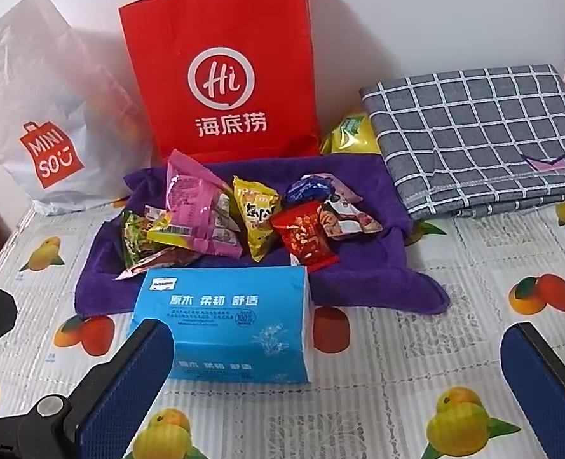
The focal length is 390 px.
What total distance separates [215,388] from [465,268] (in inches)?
11.01

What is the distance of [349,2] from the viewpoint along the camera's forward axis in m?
0.48

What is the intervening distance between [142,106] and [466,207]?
50.0 cm

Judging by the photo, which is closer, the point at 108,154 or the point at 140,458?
the point at 140,458

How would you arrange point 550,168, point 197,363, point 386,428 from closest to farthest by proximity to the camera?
point 386,428 → point 197,363 → point 550,168

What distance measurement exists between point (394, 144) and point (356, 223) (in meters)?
0.14

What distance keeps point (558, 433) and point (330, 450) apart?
0.798ft

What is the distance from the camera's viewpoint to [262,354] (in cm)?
29.3

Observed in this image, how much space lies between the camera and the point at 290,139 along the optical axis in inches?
19.98

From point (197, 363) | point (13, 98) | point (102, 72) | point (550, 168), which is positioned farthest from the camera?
point (102, 72)

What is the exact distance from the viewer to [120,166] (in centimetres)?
52.2

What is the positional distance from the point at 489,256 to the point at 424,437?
22.0cm

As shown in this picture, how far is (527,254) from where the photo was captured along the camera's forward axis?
0.38 meters

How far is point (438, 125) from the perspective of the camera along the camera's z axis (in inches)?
19.53

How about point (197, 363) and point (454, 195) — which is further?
point (454, 195)

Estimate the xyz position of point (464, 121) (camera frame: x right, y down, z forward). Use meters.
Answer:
(0.253, -0.152, 0.495)

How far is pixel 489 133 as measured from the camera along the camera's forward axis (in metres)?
0.48

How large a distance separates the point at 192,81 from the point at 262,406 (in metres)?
0.38

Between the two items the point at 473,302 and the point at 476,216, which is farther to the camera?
the point at 476,216

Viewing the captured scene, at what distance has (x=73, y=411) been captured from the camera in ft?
0.23

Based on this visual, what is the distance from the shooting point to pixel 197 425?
0.30m

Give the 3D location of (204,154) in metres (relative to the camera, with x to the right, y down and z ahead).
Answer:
(-0.109, -0.103, 0.533)

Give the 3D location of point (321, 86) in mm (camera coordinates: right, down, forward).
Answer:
(57, -219, 571)
